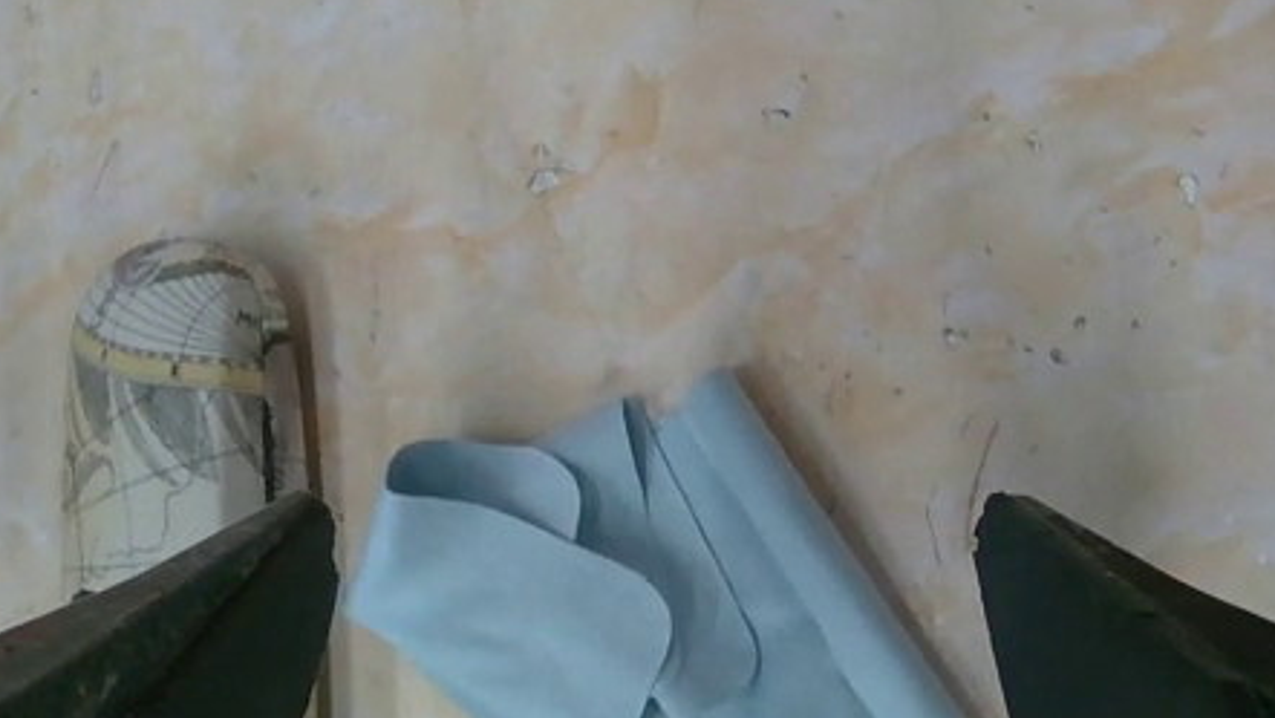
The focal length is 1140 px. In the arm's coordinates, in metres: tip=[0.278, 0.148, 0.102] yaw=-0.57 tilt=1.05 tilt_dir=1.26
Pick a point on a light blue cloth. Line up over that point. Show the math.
Light blue cloth: pixel (630, 589)
Where the gripper would land: (844, 509)
Offset right in the picture: about -0.042 m
Offset up in the picture: about -0.018 m
Picture right, in the arm's axes = (cos(yaw), sin(yaw)) = (cos(-0.57), sin(-0.57)) = (0.842, -0.540)
Picture up, in the arm's axes = (-sin(yaw), cos(yaw)) = (0.540, 0.842)
Move = offset right * picture right + offset up * picture up = -0.042 * (0.842, -0.540) + (-0.018) * (0.540, 0.842) = (-0.045, 0.008) m
New position = tip + move = (0.278, 0.148) + (-0.045, 0.008) = (0.233, 0.156) m
Distance to move = sqrt((-0.045)^2 + 0.008^2) = 0.046 m
Lined up already (within 0.02 m)? 0.046 >= 0.02, so no
